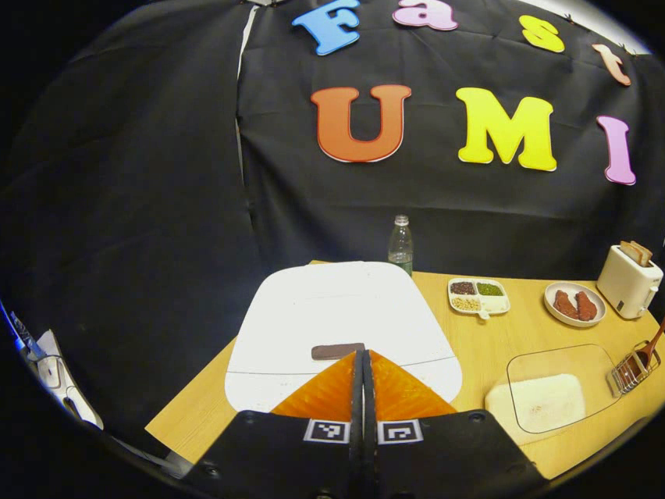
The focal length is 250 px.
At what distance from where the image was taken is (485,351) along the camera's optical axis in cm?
38.3

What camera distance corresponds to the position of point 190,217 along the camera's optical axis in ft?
2.301

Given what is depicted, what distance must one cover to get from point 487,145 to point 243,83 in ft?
2.906

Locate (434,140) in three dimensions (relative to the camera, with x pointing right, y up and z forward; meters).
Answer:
(0.288, 0.369, 0.623)

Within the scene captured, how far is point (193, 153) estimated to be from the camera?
0.655 metres

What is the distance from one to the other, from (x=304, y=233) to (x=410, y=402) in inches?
32.09

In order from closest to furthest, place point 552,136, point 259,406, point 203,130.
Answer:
1. point 259,406
2. point 552,136
3. point 203,130

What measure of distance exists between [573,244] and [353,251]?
804mm

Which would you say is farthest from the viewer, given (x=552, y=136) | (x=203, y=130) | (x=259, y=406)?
(x=203, y=130)

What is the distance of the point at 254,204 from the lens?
87.7 centimetres

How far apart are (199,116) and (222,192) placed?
31.6 centimetres

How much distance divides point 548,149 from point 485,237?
1.325 feet

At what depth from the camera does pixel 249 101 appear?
2.359 feet

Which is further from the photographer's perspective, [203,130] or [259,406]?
[203,130]

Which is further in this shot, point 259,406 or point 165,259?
point 165,259

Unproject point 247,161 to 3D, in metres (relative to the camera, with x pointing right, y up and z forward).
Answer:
(-0.319, 0.355, 0.819)

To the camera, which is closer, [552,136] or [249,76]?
[552,136]

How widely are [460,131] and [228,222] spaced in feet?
2.704

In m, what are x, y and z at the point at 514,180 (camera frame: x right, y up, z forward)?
(0.541, 0.239, 0.577)

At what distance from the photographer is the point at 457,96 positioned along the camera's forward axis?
0.538 m

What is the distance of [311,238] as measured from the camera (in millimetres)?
874

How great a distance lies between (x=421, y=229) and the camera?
2.438 ft

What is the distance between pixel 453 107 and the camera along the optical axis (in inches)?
22.04
